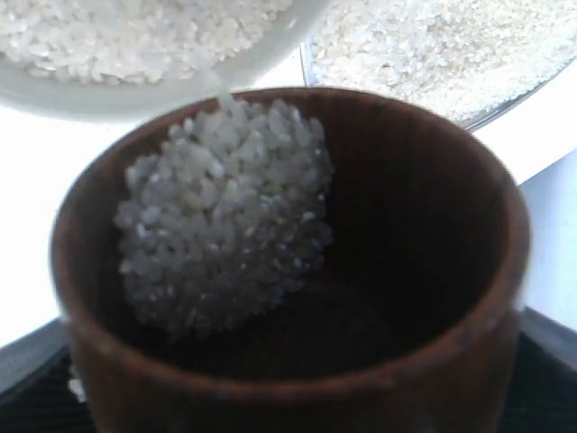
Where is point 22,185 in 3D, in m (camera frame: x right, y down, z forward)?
(-0.120, -0.006, 0.203)

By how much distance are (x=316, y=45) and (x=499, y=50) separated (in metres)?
0.130

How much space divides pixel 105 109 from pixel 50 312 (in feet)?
0.702

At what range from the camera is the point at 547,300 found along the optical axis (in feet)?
2.254

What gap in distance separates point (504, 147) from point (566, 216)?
364 millimetres

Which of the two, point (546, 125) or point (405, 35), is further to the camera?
point (546, 125)

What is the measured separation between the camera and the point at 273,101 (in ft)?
0.343

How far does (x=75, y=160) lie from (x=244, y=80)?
10.3 cm

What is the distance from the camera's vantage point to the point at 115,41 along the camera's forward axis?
4.79 inches

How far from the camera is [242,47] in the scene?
0.462ft

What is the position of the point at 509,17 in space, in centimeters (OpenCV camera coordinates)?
(11.4, -9.3, 23.1)

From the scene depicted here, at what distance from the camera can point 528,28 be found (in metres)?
0.241

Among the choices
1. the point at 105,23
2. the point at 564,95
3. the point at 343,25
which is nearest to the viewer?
the point at 105,23

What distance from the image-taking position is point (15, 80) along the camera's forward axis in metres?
0.116

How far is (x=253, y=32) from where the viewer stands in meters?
0.139

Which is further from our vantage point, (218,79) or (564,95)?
(564,95)

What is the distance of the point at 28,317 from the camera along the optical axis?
0.932ft

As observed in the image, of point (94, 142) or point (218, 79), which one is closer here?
point (218, 79)

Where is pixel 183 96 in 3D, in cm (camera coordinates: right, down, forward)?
(-3.3, -3.2, 14.1)

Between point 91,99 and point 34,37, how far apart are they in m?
0.021

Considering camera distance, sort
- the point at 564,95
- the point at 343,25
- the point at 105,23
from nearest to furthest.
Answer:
1. the point at 105,23
2. the point at 343,25
3. the point at 564,95

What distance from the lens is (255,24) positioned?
0.137m

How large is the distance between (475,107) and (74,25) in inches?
9.25
